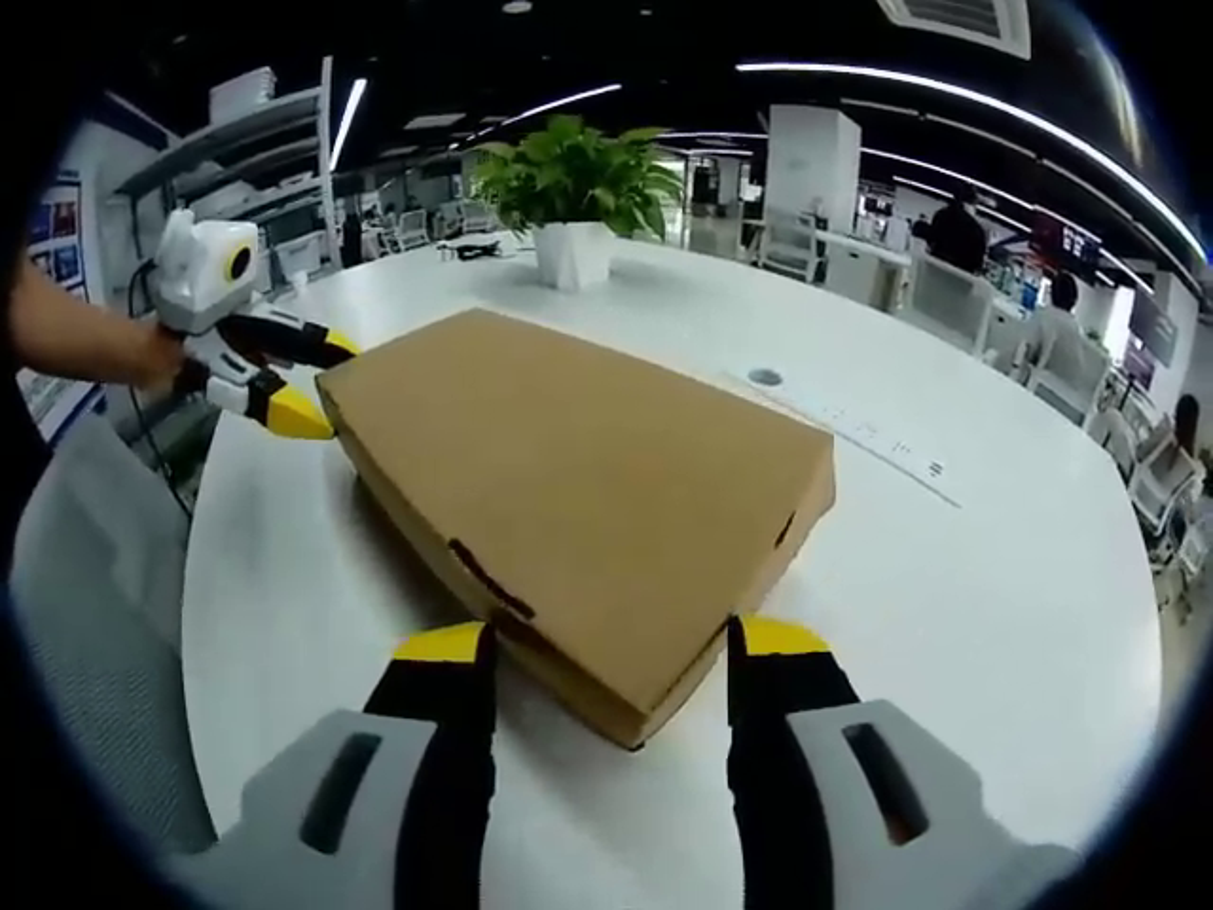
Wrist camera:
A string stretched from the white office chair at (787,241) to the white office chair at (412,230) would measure 473.6 centimetres.
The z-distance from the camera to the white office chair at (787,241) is 271.6 centimetres.
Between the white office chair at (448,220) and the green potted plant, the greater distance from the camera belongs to the white office chair.
